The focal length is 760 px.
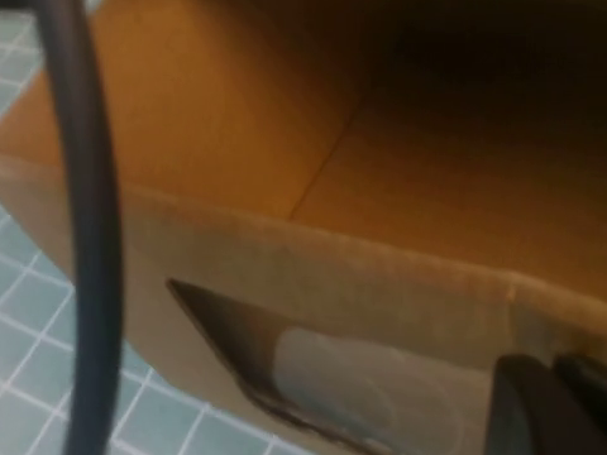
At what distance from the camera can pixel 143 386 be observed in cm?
47.4

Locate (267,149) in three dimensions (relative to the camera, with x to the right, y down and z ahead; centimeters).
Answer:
(-1.5, -3.2, 31.4)

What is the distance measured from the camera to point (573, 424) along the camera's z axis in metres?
0.088

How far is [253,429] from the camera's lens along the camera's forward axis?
43.6 cm

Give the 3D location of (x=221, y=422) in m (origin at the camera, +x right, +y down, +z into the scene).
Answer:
(-0.048, 0.116, 0.443)

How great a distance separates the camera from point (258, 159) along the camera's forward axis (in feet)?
1.023

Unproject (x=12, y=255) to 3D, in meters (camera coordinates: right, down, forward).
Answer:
(-0.224, 0.022, 0.575)

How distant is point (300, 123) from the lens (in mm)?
324

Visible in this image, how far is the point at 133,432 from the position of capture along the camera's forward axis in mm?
455

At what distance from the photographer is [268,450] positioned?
16.78 inches

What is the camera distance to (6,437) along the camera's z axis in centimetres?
47.7

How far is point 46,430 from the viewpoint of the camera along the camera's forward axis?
0.472 m
